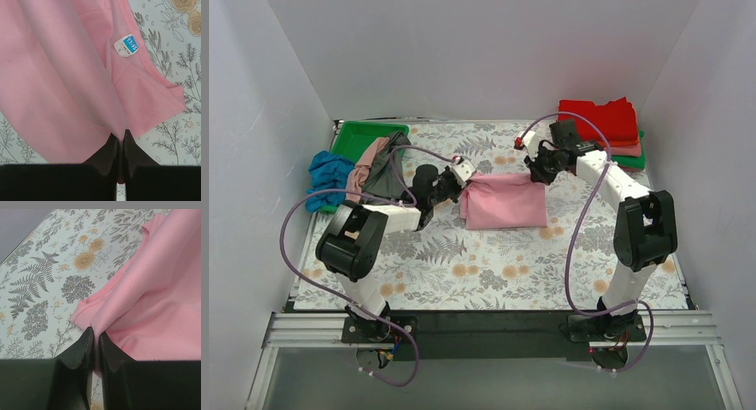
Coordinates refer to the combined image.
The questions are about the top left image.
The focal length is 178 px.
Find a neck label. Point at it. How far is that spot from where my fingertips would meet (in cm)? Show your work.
Where the fingertips would meet: at (121, 133), depth ≈ 14.9 cm
Neck label: at (126, 45), depth ≈ 22.6 cm
Forward = object depth − fingertip depth = 22.6 − 14.9 = 7.7 cm
Right of the fingertips ≈ 0.5 cm
Down from the fingertips ≈ -10.2 cm
Straight-line distance = √(forward² + right² + down²) = √(7.7² + 0.5² + (-10.2)²) = 12.8 cm
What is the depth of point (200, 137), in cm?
26.9
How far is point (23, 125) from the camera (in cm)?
19.5
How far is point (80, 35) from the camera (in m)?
0.127
